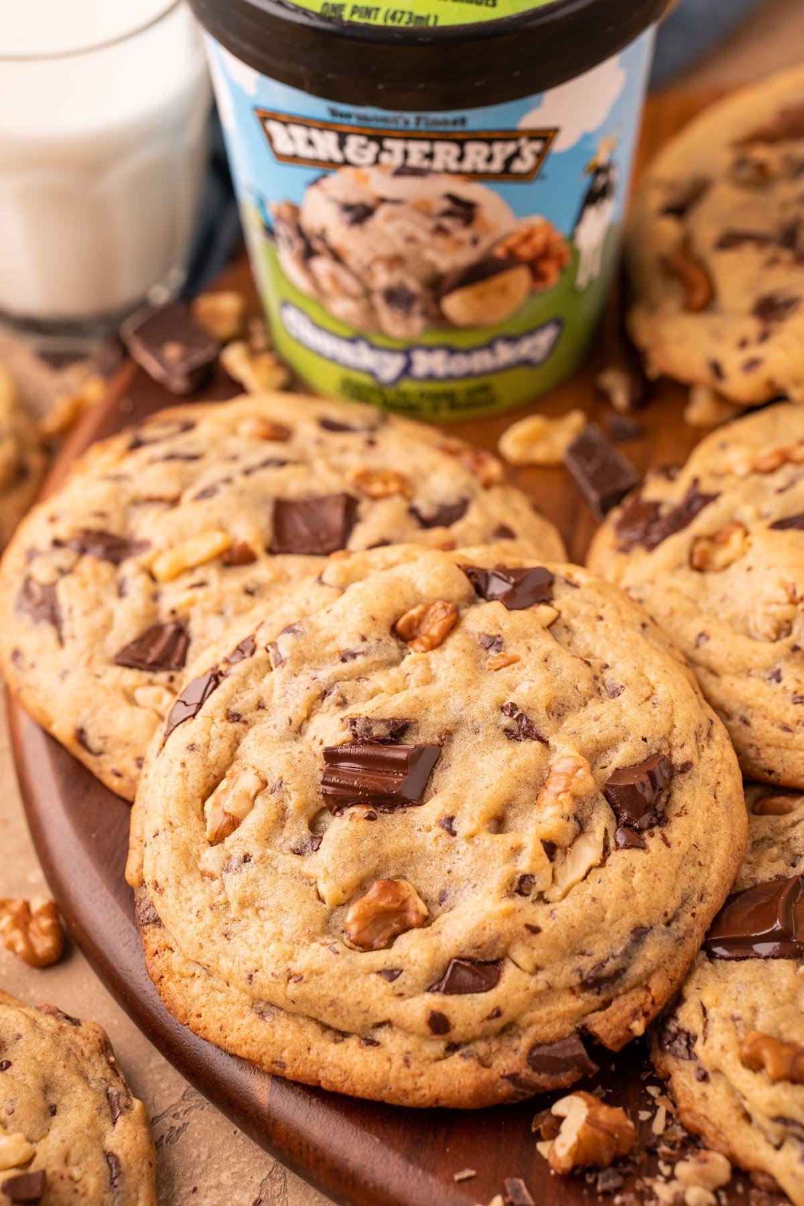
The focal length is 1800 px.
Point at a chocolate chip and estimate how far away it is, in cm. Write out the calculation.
Pixel: (376, 776)
Opposite edges: (321, 782), (431, 770)
Span in the image = √((431 − 321)² + (782 − 770)²) = 111 px
True span ≈ 2.0 cm
Distance = focal length × true span ÷ span in the image = 1800 × 2.0 ÷ 111 = 32.4 cm
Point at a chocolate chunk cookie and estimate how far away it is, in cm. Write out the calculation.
Pixel: (437, 831)
Opposite edges: (143, 937), (721, 725)
Span in the image = √((721 − 143)² + (937 − 725)²) = 616 px
True span ≈ 11.2 cm
Distance = focal length × true span ÷ span in the image = 1800 × 11.2 ÷ 616 = 32.7 cm
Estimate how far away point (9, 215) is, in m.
0.467
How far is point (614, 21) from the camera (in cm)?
36.2
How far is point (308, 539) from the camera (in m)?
0.385
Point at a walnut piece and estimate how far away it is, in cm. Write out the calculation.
Pixel: (589, 1133)
Opposite edges: (550, 1148), (630, 1119)
Span in the image = √((630 − 550)² + (1148 − 1119)²) = 85 px
True span ≈ 1.5 cm
Distance = focal length × true span ÷ span in the image = 1800 × 1.5 ÷ 85 = 31.8 cm
